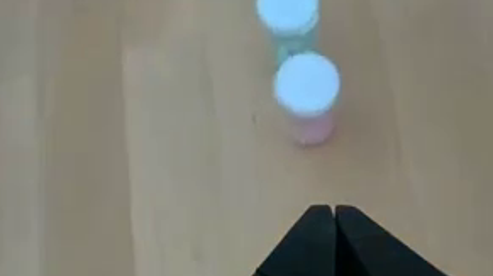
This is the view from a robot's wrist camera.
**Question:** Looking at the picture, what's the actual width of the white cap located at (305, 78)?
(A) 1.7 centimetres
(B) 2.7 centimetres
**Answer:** B

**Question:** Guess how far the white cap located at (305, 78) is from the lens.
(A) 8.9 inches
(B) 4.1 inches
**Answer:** A

